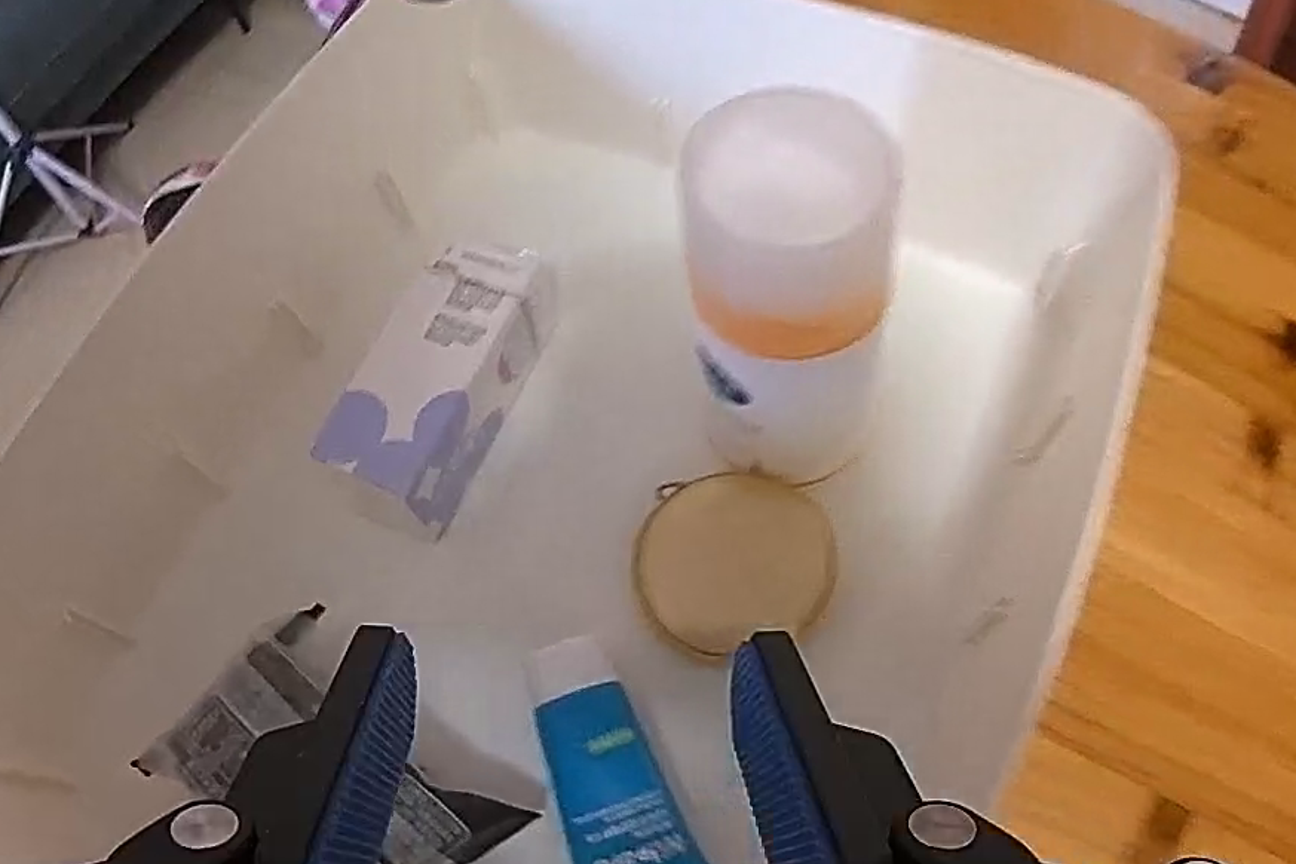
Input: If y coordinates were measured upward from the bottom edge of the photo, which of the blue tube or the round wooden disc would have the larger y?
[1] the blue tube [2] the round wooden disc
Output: 2
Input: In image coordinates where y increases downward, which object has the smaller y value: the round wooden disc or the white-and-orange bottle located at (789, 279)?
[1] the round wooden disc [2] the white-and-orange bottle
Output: 2
